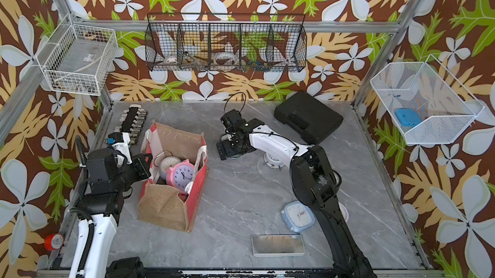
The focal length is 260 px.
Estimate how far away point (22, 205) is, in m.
0.716
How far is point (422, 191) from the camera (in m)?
0.858
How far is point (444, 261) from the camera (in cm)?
77.6
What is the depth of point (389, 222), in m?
0.883
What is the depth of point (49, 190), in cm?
83.4
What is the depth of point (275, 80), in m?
1.172
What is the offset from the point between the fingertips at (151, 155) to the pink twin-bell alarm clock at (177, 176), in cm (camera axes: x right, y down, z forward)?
7.3, 7.4, 5.3
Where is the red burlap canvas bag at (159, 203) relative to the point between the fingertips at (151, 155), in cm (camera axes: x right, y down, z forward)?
3.4, 13.8, -3.4
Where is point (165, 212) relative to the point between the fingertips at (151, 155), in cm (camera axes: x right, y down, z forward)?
5.6, 15.7, -5.8
